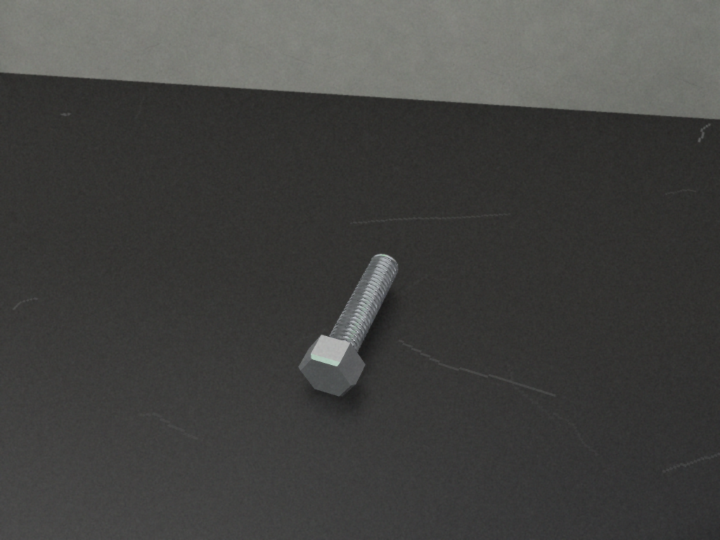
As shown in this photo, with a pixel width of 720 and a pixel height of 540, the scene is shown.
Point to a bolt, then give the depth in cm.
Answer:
(339,350), 18.1 cm

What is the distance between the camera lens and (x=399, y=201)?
0.239 meters

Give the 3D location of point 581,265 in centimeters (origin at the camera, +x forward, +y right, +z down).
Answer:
(21.8, 6.0, -0.1)

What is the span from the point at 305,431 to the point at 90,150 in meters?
0.135

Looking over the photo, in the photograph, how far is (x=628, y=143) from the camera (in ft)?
0.847

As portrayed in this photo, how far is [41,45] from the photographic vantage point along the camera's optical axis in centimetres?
28.9

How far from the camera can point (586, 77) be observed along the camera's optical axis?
0.264 m

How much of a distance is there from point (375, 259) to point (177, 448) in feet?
0.224

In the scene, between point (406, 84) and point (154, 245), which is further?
point (406, 84)

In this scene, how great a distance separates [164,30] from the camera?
27.7 centimetres

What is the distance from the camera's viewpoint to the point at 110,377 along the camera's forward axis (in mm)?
193

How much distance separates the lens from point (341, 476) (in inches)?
6.77

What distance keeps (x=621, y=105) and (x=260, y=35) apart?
12.4 centimetres

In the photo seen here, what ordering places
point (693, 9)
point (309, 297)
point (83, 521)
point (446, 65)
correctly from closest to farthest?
1. point (83, 521)
2. point (309, 297)
3. point (693, 9)
4. point (446, 65)

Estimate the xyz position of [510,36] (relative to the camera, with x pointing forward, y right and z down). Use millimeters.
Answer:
(258, 49, -76)

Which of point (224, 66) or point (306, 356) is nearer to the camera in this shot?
point (306, 356)

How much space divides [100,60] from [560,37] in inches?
6.36

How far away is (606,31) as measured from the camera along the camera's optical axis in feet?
0.827
